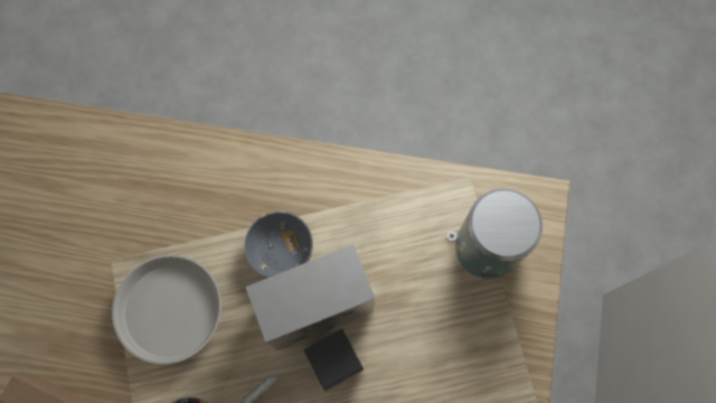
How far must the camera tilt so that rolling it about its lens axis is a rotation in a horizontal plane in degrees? 16 deg
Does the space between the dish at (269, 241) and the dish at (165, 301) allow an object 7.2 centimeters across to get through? no
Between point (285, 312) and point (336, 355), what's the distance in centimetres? 8.0 centimeters
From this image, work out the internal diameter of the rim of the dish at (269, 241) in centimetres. 7.2 centimeters
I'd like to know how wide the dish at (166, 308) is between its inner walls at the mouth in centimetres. 11.3 centimeters
